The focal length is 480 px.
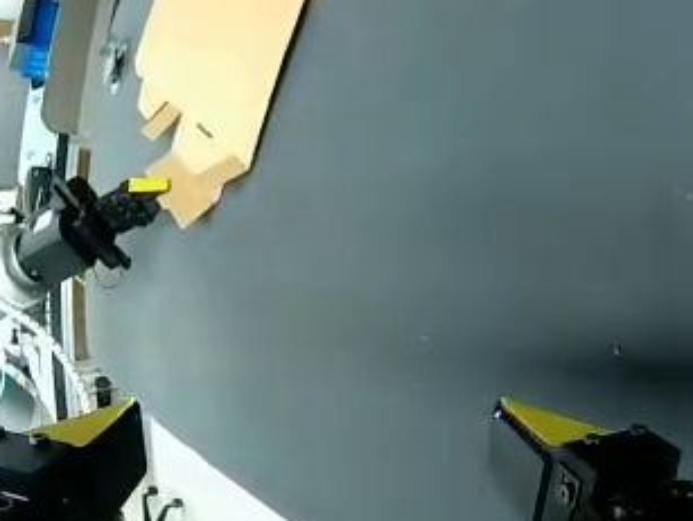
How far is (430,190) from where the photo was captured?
0.239m

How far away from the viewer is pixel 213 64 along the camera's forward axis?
0.405 meters

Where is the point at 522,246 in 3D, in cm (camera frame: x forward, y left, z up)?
(20.1, -7.8, 0.6)

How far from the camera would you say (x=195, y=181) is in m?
0.420

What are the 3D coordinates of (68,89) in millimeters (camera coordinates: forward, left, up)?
(1605, 1122, 695)

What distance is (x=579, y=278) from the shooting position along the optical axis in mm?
181

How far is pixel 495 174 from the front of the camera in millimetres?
211

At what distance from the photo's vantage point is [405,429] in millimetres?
246

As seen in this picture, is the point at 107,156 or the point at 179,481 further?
the point at 179,481

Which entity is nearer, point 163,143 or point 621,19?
point 621,19

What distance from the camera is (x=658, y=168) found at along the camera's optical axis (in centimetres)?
15.5

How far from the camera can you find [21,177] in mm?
2220

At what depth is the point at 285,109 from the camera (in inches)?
13.08

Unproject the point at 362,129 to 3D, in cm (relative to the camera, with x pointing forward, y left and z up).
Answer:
(27.5, -1.0, 7.7)

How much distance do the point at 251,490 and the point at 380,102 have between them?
31.2cm

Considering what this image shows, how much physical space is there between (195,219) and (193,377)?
15.2 cm

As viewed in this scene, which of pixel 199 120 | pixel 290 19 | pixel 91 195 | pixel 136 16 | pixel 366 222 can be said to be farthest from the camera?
pixel 136 16

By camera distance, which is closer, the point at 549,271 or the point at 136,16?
the point at 549,271

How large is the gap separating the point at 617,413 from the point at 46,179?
5.197 ft

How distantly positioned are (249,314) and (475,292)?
0.197m

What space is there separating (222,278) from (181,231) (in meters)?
0.102

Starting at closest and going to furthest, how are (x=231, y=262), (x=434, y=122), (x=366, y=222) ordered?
(x=434, y=122)
(x=366, y=222)
(x=231, y=262)

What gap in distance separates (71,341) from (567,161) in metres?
1.513
